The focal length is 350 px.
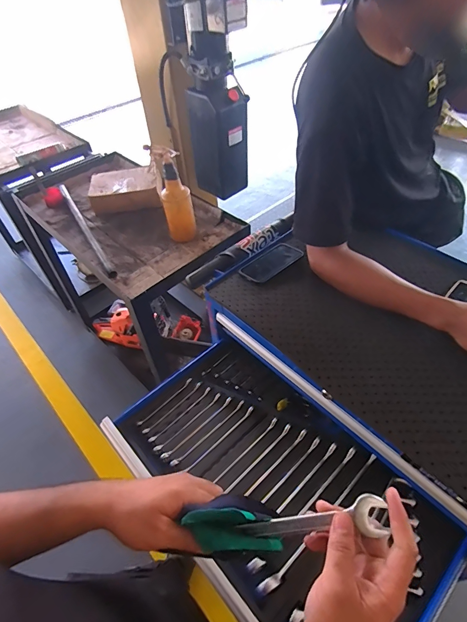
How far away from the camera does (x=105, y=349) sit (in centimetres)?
190.6

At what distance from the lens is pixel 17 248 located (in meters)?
2.477

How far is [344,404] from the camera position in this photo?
1.938 feet

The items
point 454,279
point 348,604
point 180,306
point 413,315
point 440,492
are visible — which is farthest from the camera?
point 180,306

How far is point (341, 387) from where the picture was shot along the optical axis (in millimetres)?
605

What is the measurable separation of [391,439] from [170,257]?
2.624 feet

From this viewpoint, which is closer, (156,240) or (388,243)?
(388,243)

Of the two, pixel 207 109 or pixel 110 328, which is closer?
pixel 207 109

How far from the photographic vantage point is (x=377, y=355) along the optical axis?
63.7 cm

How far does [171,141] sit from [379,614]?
1.740 m

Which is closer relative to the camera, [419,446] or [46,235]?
[419,446]

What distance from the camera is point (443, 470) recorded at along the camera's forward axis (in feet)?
1.661

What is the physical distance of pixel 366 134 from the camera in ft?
2.076

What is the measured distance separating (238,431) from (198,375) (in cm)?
16.0

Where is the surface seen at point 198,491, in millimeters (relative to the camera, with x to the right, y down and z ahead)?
(-39, 202, 394)

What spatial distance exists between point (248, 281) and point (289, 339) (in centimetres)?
17.3

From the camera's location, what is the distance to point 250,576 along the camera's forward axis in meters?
0.552

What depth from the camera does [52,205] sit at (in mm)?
1325

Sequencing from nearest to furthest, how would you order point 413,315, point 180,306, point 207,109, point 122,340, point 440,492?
point 440,492
point 413,315
point 207,109
point 122,340
point 180,306

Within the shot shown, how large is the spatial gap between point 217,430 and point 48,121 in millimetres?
2017

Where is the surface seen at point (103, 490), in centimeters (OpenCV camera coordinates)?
(-14.1, 19.5, 38.3)

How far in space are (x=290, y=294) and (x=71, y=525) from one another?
1.754ft

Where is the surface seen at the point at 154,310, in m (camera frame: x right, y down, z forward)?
(-0.362, -0.003, 1.631)
